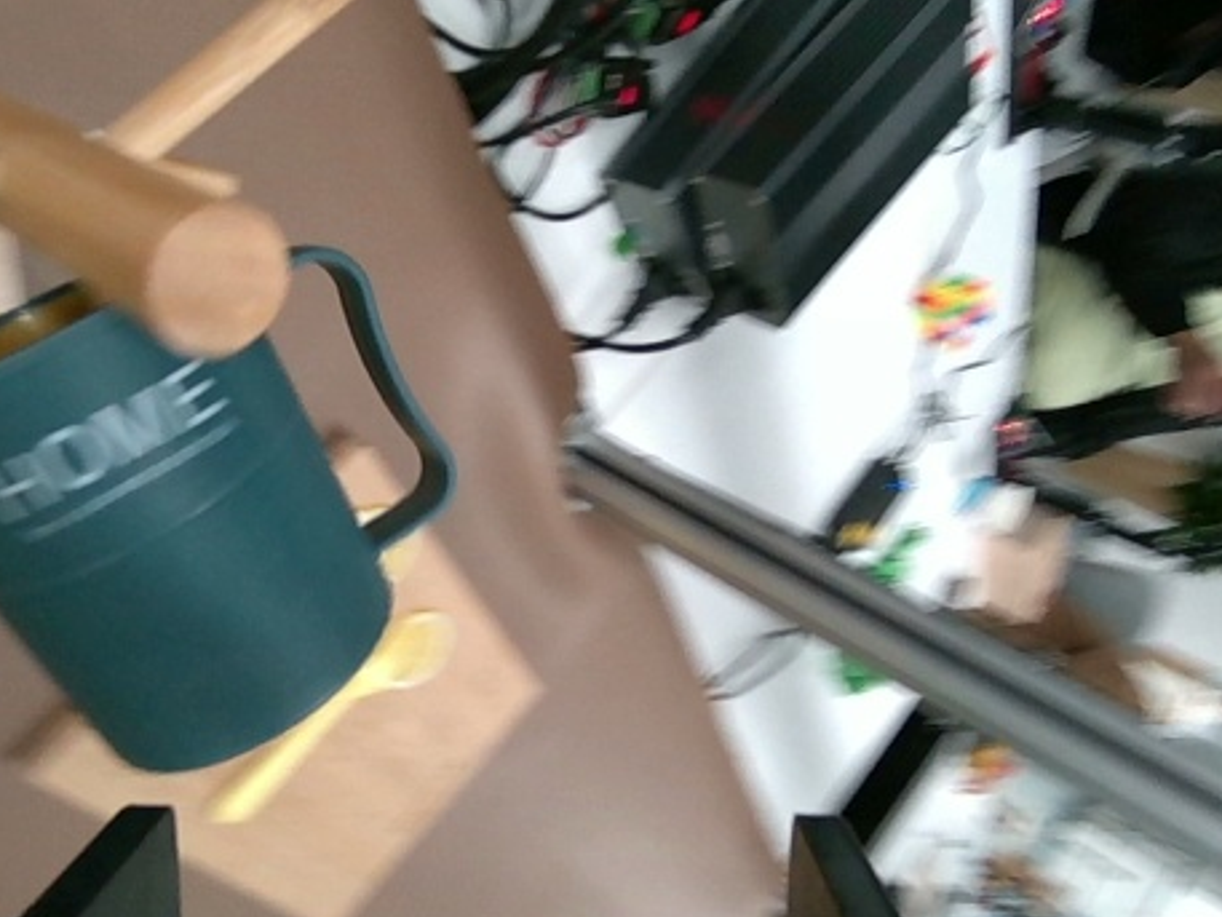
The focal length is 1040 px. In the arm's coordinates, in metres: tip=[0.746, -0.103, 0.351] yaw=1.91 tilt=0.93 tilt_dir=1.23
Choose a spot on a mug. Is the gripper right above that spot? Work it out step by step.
Mug: at (135, 495)
Spot straight below the gripper: (229, 647)
Offset right in the picture ≈ -0.006 m
Offset up in the picture ≈ 0.037 m
Picture right, in the arm's axes = (cos(yaw), sin(yaw)) = (cos(1.91), sin(1.91)) = (-0.333, 0.943)
Picture up, in the arm's axes = (-sin(yaw), cos(yaw)) = (-0.943, -0.333)
Move = offset right × picture right + offset up × picture up = -0.006 × (-0.333, 0.943) + 0.037 × (-0.943, -0.333) = (-0.033, -0.018) m
New position = tip + move = (0.746, -0.103) + (-0.033, -0.018) = (0.713, -0.121) m
Distance to move = √((-0.033)² + (-0.018)²) = 0.038 m
Lined up (within 0.02 m)? 0.038 ≥ 0.02, so no
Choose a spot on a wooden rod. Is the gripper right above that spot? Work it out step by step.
Wooden rod: at (212, 78)
Spot straight below the gripper: (229, 647)
Offset right in the picture ≈ 0.034 m
Offset up in the picture ≈ 0.098 m
Picture right, in the arm's axes = (cos(yaw), sin(yaw)) = (cos(1.91), sin(1.91)) = (-0.333, 0.943)
Picture up, in the arm's axes = (-sin(yaw), cos(yaw)) = (-0.943, -0.333)
Move = offset right × picture right + offset up × picture up = 0.034 × (-0.333, 0.943) + 0.098 × (-0.943, -0.333) = (-0.104, -0.001) m
New position = tip + move = (0.746, -0.103) + (-0.104, -0.001) = (0.642, -0.104) m
Distance to move = √((-0.104)² + (-0.001)²) = 0.104 m
Lined up (within 0.02 m)? 0.104 ≥ 0.02, so no
